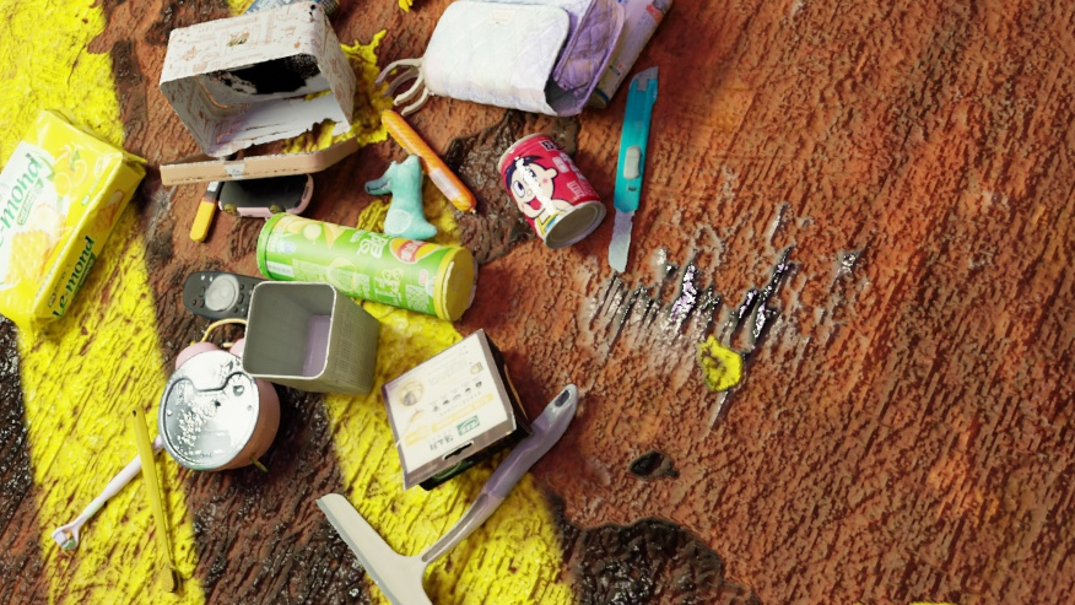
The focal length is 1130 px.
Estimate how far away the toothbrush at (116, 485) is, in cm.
116.1
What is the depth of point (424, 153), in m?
1.13
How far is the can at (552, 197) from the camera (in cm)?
105.1
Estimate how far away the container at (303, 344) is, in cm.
106.8
